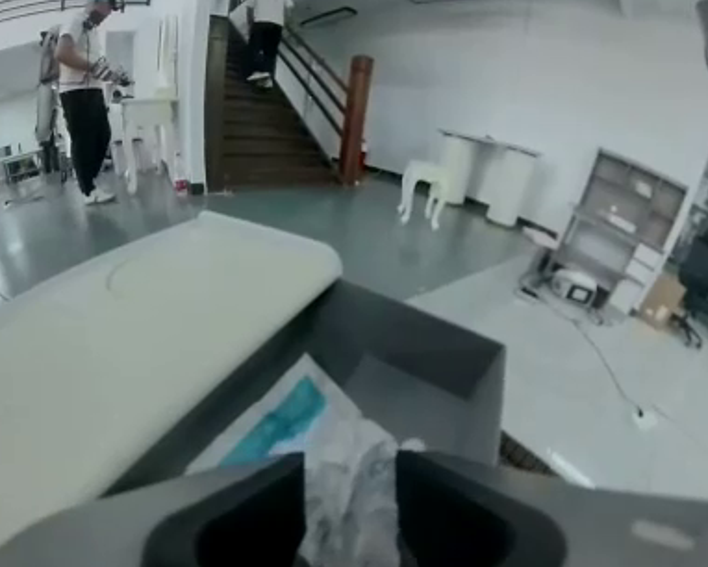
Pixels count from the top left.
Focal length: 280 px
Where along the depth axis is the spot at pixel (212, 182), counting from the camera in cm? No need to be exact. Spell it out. two hundred one centimetres
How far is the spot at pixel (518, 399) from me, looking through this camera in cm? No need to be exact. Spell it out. one hundred sixteen centimetres
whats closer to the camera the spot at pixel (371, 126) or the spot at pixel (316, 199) the spot at pixel (316, 199)
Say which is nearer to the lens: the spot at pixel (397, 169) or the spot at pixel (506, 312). the spot at pixel (506, 312)
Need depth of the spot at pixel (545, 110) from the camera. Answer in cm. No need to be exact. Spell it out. two hundred forty-five centimetres
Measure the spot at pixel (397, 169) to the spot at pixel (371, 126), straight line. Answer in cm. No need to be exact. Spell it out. eighty-seven centimetres
